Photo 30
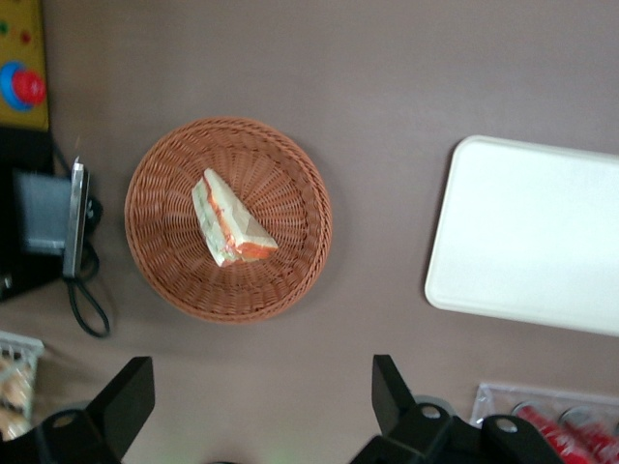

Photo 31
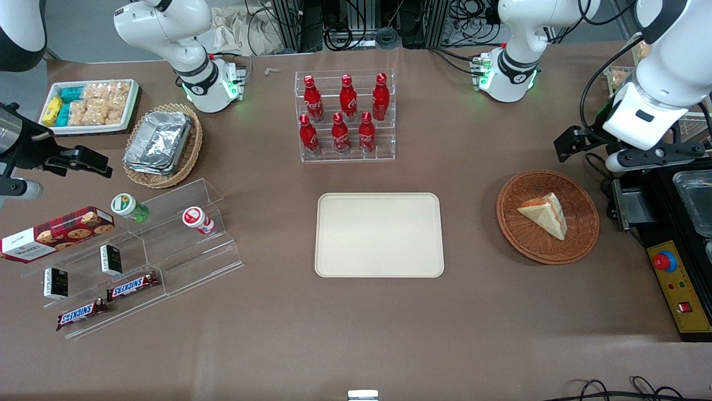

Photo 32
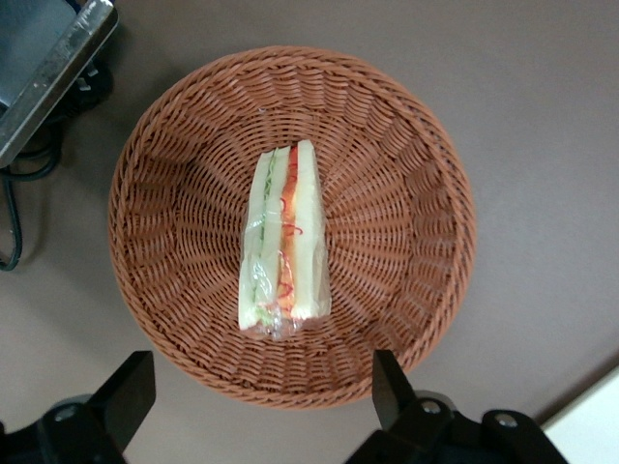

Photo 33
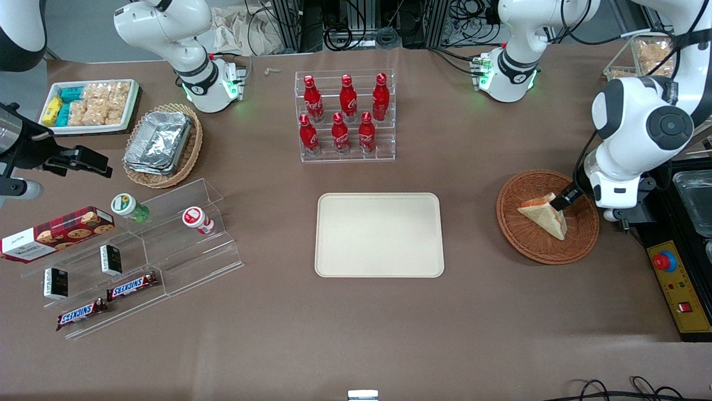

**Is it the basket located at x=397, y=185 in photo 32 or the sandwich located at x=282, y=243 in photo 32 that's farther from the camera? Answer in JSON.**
{"result": "basket"}

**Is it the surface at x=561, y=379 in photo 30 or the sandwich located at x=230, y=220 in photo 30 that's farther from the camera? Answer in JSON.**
{"result": "surface at x=561, y=379 in photo 30"}

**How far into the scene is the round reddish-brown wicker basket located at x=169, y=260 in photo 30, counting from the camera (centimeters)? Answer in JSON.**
{"result_cm": 57.1}

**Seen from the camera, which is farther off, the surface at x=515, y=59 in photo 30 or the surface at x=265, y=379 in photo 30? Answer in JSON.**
{"result": "surface at x=265, y=379 in photo 30"}

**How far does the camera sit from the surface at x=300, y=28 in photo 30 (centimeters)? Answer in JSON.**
{"result_cm": 52.7}

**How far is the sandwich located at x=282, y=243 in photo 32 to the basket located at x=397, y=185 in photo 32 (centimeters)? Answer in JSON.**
{"result_cm": 12.5}

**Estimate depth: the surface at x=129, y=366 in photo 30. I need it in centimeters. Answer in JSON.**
{"result_cm": 13.2}

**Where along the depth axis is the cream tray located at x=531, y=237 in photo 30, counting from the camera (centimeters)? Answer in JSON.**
{"result_cm": 57.3}

